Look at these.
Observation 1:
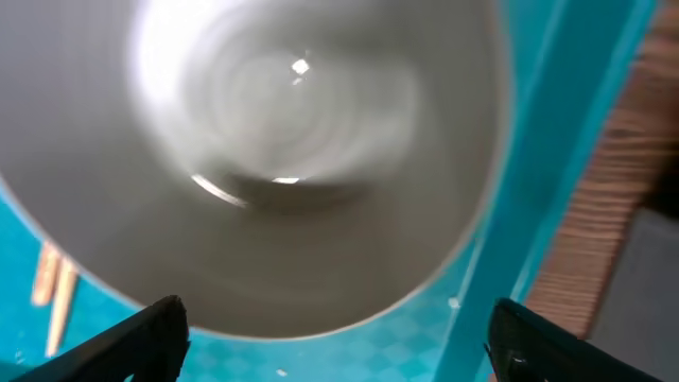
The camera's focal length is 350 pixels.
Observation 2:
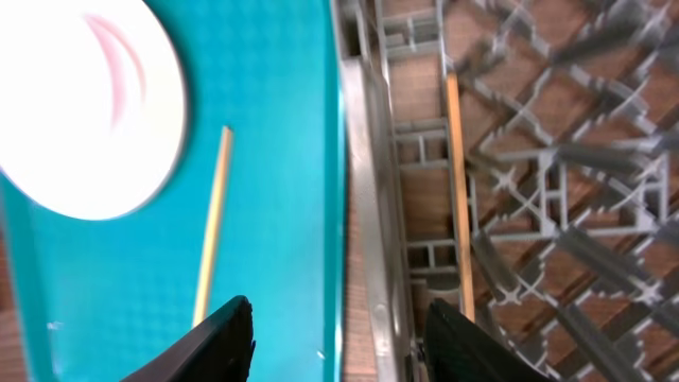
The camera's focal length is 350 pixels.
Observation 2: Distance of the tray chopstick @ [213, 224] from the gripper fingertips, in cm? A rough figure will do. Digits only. 20
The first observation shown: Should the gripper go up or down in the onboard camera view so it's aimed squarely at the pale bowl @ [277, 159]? up
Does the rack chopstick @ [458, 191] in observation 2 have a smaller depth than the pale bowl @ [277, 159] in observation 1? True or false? false
